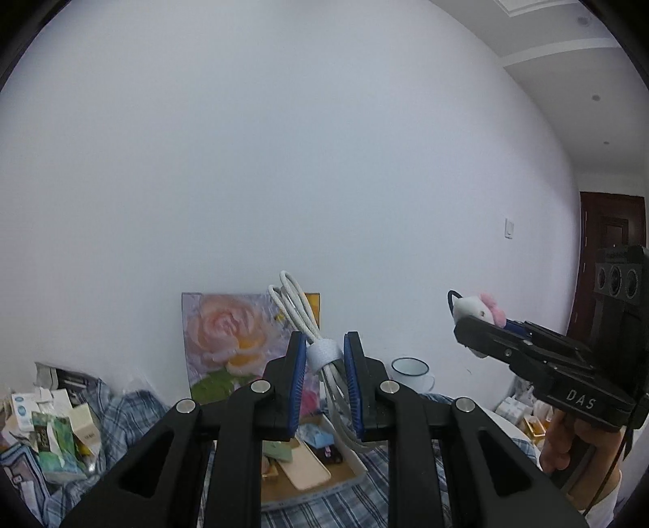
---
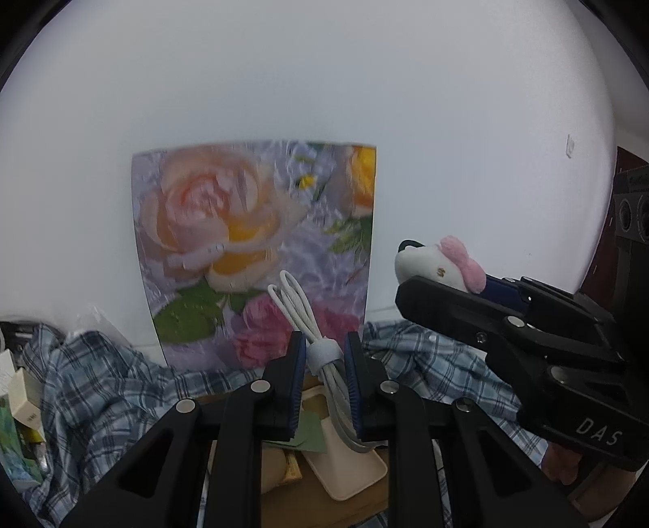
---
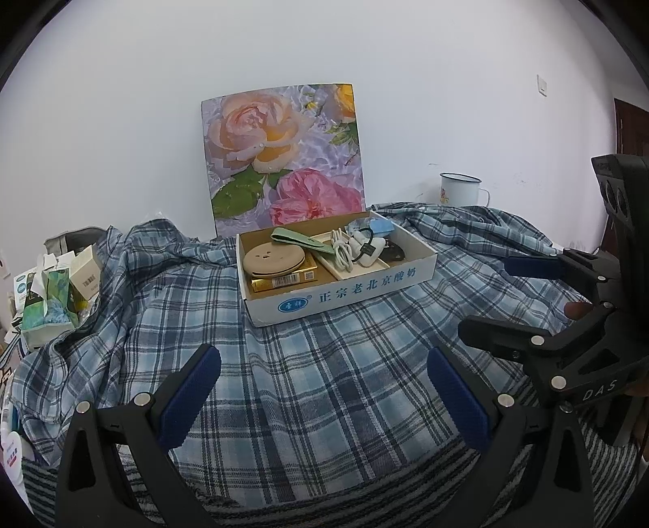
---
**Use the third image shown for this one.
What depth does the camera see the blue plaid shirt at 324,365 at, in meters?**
Close to 0.211 m.

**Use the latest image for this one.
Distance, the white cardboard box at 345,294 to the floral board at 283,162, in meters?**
My estimate is 0.291 m.

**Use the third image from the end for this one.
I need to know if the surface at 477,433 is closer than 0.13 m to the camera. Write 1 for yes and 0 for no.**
1

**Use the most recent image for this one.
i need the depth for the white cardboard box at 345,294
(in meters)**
0.269 m, roughly.

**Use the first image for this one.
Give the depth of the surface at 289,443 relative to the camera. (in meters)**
It's about 0.425 m away.

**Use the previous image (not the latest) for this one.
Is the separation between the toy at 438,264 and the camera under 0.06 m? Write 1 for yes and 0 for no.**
0

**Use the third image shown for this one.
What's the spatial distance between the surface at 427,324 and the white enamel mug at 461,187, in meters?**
0.392 m or so.

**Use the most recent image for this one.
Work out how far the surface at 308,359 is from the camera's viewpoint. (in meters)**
0.218 m or so.

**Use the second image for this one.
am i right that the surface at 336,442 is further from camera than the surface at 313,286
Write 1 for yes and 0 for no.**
0

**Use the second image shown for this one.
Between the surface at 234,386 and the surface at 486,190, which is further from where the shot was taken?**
That would be the surface at 486,190.

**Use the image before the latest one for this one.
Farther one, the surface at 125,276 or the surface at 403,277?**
It's the surface at 125,276.

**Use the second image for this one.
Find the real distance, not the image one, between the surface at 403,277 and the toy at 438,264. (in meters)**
Roughly 0.017 m.

